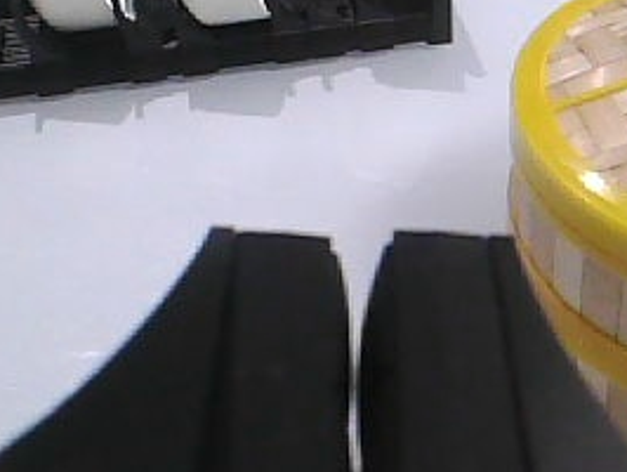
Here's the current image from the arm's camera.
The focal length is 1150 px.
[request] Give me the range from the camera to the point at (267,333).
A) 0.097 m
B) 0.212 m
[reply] A
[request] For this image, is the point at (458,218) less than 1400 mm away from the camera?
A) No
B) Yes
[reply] B
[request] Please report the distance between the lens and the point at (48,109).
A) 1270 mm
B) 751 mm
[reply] B
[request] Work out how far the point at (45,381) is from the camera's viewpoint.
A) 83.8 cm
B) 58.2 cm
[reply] B
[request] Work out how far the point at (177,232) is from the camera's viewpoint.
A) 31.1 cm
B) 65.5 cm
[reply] B
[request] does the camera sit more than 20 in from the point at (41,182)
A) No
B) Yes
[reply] B
